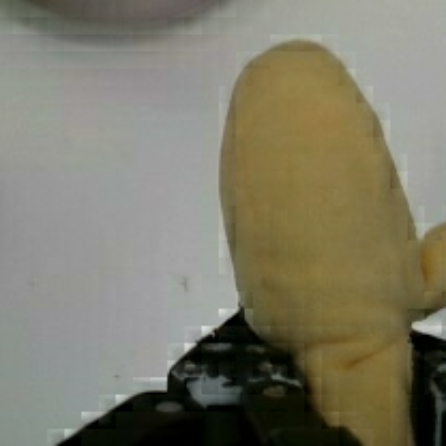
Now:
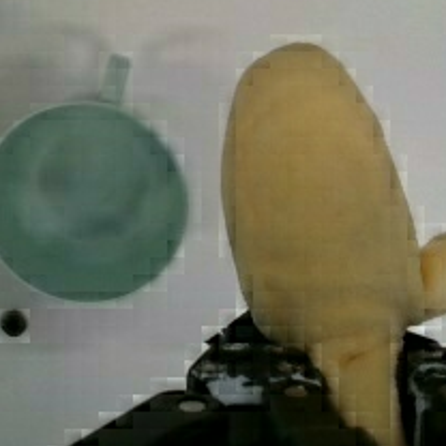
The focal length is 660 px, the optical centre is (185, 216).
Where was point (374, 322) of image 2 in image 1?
moved
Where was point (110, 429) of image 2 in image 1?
on the gripper
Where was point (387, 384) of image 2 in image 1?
moved
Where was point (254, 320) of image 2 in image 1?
on the gripper
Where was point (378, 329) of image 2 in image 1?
moved
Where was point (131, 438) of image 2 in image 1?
on the gripper
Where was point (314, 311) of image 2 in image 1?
moved
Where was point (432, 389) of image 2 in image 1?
on the gripper
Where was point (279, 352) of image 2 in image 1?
on the gripper
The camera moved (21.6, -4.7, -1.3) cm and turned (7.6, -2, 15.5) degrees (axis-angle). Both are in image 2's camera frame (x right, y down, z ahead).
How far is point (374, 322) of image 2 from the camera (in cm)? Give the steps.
Match in image 1: it moved, so can't triangulate
Depth by eye ≈ 13.7 cm
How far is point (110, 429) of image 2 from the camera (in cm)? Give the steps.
Match in image 1: it moves with the camera, so can't triangulate
Depth by eye ≈ 10.2 cm
